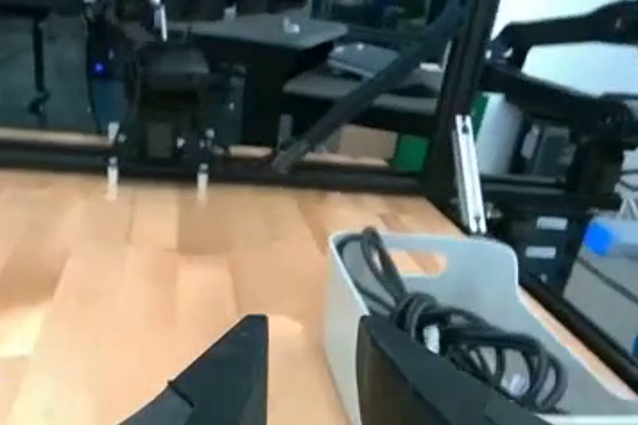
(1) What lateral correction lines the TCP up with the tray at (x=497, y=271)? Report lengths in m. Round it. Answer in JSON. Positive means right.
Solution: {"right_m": 0.16}
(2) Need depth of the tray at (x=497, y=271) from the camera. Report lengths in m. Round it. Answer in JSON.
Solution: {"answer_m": 0.42}
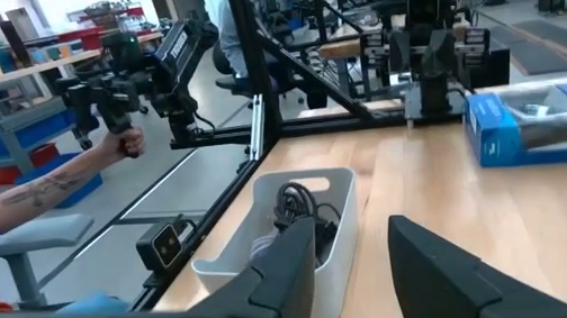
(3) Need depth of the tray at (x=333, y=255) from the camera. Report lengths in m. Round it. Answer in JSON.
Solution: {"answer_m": 0.32}
